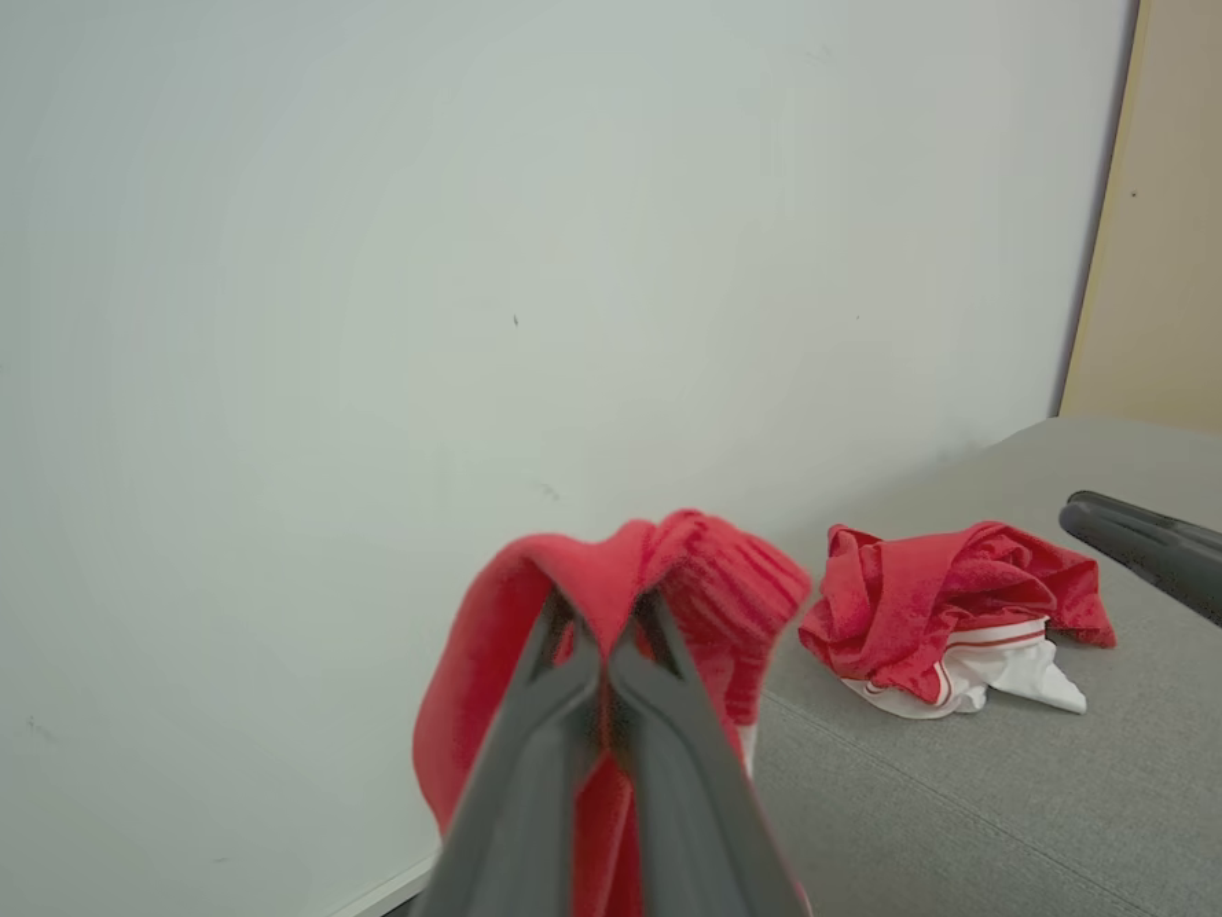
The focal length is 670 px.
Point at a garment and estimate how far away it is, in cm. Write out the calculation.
Location: (935, 609)
Edges: (954, 532), (959, 709)
Apparent size = √((959 - 954)² + (709 - 532)²) = 177 px
True size ≈ 12.8 cm
Distance from the camera = focal length · true size / apparent size = 670 · 12.8 / 177 = 48.5 cm
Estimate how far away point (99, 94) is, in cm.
38.6
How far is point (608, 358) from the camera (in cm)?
69.2
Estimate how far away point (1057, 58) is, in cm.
113.8
